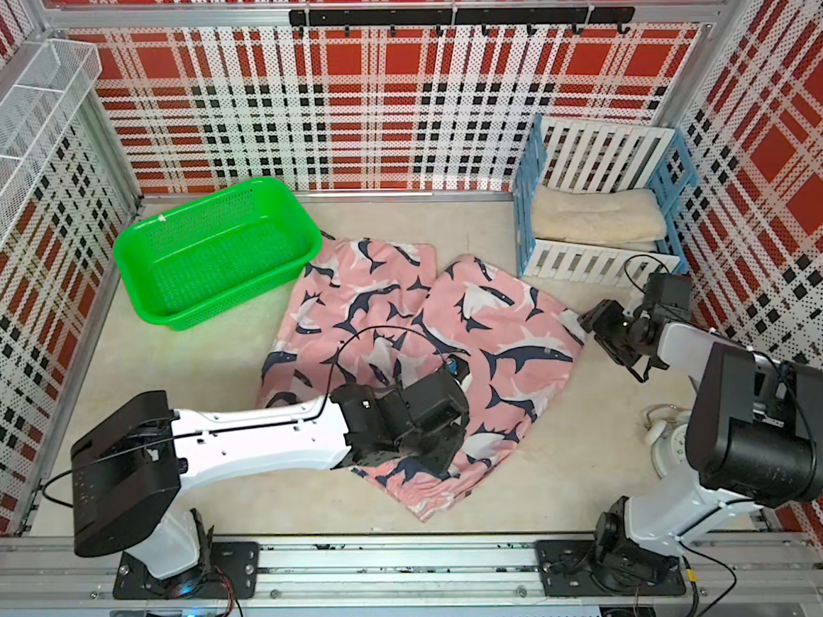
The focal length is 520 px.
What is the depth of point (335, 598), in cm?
74.0
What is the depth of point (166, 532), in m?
0.53
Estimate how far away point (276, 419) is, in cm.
50.9
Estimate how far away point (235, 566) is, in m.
0.75
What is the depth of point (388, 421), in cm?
60.4
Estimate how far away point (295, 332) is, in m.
0.98
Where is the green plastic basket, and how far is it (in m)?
(195, 264), 1.110 m
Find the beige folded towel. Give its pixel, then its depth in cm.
(575, 218), 110.0 cm
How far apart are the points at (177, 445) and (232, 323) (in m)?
0.59
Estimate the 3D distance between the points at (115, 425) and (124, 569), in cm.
44.2
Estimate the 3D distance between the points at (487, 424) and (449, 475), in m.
0.12
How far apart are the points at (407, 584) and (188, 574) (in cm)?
30.9
